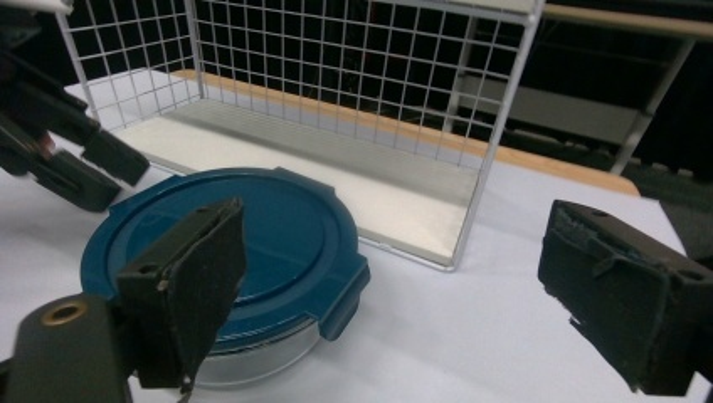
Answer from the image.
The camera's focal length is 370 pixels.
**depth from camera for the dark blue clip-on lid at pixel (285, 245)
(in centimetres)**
20.5 cm

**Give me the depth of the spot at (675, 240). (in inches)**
14.1 in

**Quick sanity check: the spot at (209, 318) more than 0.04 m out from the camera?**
yes

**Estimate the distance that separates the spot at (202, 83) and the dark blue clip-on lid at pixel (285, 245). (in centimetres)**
39.9 cm

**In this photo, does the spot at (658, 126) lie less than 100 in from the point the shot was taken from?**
yes

